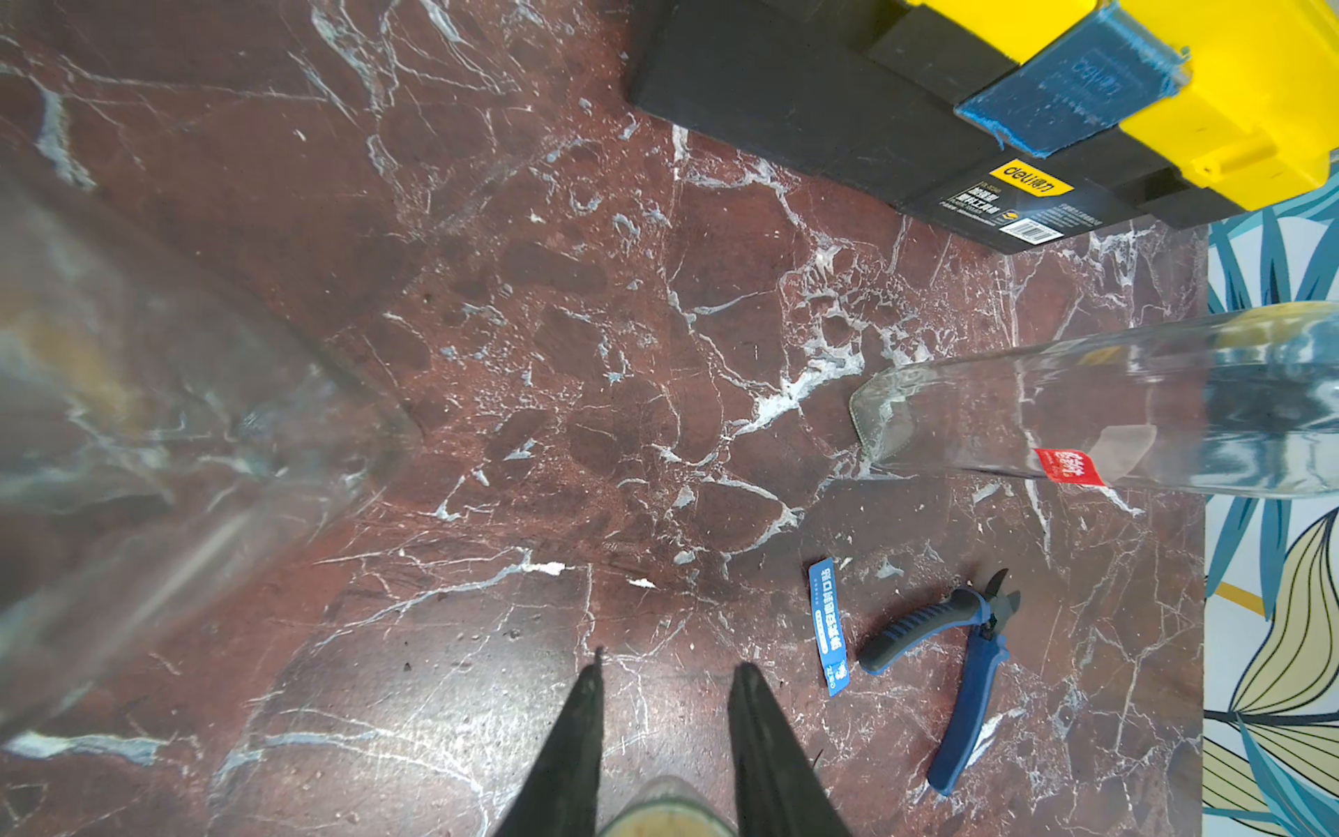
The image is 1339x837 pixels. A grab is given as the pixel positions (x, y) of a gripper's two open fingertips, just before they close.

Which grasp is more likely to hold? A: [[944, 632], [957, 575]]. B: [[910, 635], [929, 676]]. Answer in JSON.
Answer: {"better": "A", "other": "too_narrow"}

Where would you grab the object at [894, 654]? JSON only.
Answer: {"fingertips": [[956, 635], [972, 572]]}

